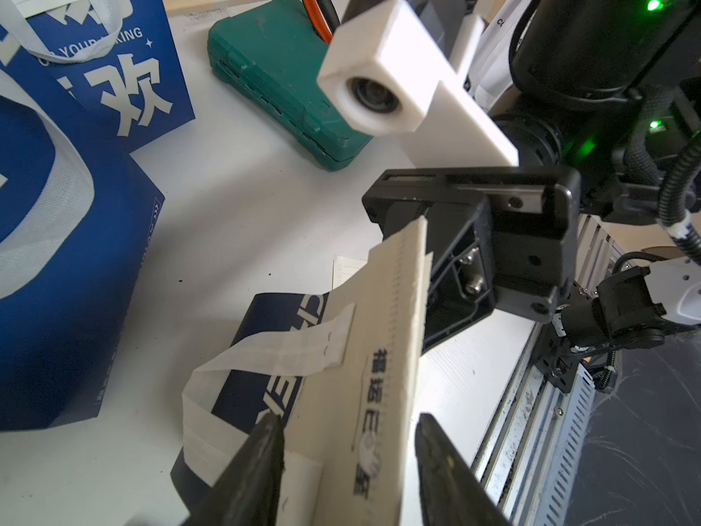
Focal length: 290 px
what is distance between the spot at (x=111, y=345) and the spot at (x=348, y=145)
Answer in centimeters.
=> 32.3
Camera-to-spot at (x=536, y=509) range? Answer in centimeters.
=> 35.1
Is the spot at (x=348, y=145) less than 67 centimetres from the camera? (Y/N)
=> Y
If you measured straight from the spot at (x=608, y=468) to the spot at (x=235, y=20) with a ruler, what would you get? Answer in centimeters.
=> 77.7
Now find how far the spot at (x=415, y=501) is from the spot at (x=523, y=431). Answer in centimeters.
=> 17.7
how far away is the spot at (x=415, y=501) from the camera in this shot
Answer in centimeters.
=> 31.1
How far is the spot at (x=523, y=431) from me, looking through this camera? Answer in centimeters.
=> 38.5
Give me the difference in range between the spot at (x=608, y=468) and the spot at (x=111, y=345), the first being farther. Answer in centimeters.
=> 17.3
